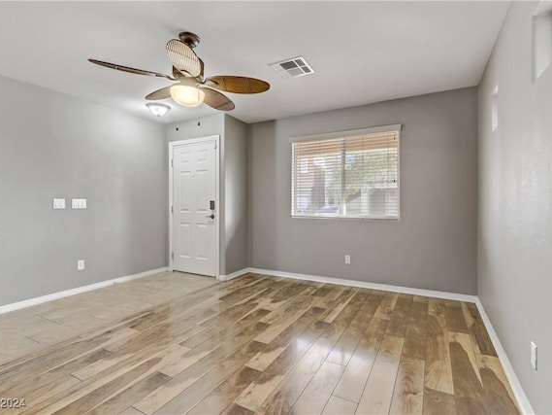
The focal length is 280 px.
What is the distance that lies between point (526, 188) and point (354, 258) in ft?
8.44

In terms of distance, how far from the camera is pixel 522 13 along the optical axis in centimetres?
171

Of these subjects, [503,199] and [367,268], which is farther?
[367,268]

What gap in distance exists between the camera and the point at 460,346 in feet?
7.51

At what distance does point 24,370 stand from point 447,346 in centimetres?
324

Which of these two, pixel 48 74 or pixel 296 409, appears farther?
pixel 48 74

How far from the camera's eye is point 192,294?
3.69 m

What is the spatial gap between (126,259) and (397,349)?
3.99 meters

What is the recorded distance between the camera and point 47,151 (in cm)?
351

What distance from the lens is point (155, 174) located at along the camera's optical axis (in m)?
4.89

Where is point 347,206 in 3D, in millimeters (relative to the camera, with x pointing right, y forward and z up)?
(1065, 4088, 14)

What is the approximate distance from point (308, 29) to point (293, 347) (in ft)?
8.59

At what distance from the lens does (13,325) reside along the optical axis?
2814 mm

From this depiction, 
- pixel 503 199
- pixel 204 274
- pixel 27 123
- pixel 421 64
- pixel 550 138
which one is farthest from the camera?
pixel 204 274

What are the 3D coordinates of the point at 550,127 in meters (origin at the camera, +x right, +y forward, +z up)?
(1.33, 1.32, 0.38)

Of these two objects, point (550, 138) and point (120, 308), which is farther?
point (120, 308)

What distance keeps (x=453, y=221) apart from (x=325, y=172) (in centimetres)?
181

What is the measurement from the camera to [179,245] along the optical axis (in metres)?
4.93

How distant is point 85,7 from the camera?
6.73ft

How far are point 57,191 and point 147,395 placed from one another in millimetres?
3048

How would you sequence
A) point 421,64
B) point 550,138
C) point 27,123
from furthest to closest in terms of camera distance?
point 27,123, point 421,64, point 550,138

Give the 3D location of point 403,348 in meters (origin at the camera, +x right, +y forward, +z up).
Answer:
(1.06, 2.29, -1.17)

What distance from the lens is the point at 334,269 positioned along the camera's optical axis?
419cm
